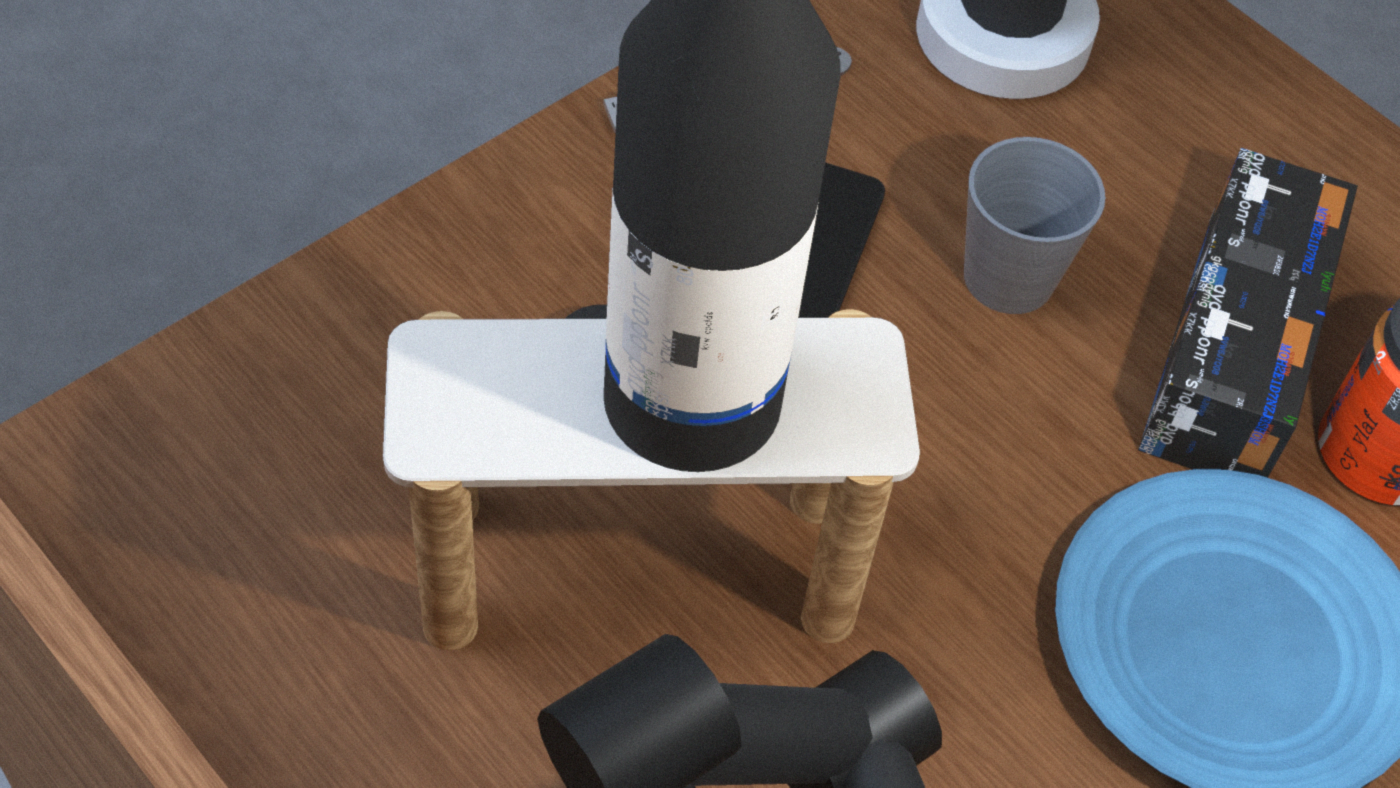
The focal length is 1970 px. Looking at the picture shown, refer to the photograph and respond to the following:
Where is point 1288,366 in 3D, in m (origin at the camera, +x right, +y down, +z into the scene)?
(0.335, -0.016, 1.122)

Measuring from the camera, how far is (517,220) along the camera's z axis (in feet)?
4.057

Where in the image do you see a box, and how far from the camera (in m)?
[1251, 319], 1.140 m

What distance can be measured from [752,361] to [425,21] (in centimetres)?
172.2

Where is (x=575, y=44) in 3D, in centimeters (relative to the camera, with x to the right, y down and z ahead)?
(-15.7, -44.2, 249.1)

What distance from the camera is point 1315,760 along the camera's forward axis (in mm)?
1046

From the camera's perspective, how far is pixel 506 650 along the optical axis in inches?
41.93

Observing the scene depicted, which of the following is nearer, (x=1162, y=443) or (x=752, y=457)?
(x=752, y=457)

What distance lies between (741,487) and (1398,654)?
1.227 feet

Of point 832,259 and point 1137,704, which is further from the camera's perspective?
point 832,259

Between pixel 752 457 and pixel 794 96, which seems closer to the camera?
pixel 794 96

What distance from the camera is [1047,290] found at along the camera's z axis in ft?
3.948

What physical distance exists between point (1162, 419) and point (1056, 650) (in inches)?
6.02

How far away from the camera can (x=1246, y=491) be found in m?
1.133

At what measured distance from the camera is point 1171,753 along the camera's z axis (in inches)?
40.89

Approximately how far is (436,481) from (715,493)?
240 millimetres

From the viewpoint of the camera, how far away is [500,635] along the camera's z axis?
107.0 centimetres

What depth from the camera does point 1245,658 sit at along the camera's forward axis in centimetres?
108.8
